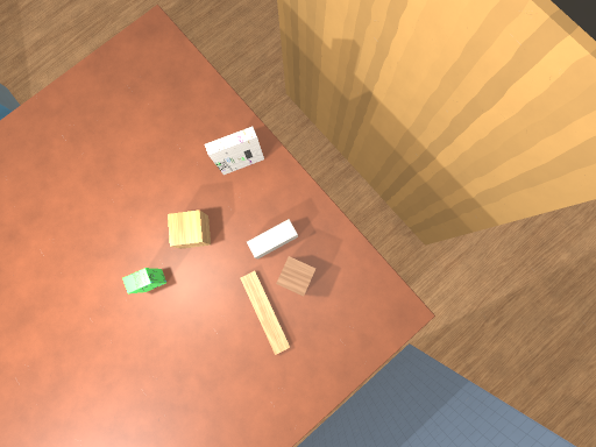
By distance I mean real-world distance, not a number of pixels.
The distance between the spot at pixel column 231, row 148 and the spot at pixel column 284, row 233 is 7.4 in.
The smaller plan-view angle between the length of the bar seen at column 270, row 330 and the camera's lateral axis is 64 deg.
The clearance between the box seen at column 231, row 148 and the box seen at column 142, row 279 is 9.2 in.
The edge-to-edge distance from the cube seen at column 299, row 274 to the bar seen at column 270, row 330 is 1.2 in.
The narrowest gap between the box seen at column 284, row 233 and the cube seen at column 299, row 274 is 1.2 in.
